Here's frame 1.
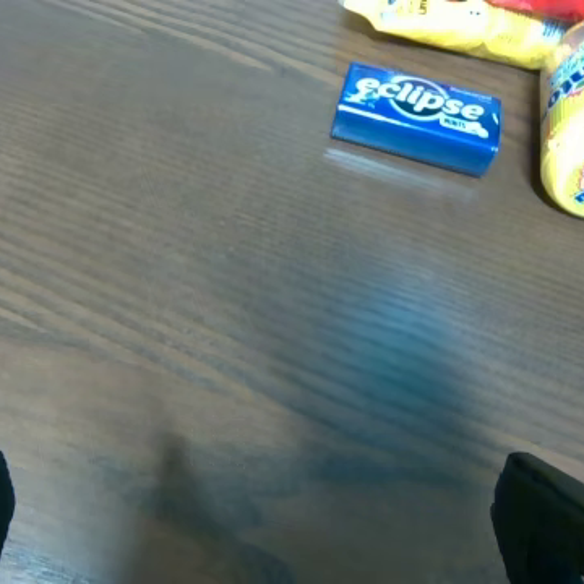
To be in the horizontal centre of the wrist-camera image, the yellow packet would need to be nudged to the left.
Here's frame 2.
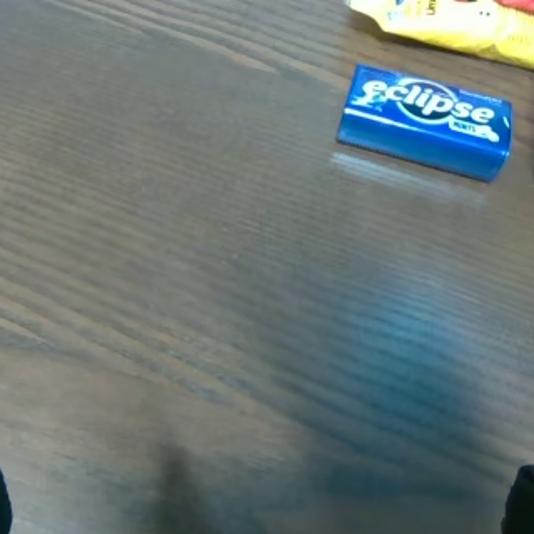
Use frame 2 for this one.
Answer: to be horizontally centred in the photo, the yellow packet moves left.
